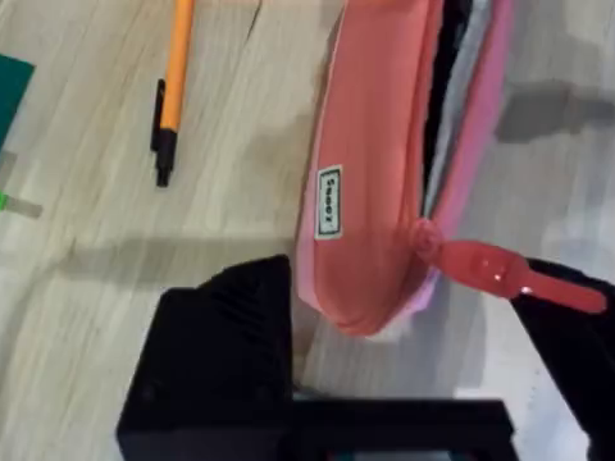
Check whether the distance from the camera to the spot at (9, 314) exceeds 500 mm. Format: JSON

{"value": false}

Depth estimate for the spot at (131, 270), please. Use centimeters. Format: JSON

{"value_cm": 26.0}

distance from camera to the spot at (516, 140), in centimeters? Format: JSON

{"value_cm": 30.9}

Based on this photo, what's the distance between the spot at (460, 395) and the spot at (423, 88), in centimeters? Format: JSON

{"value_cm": 18.2}

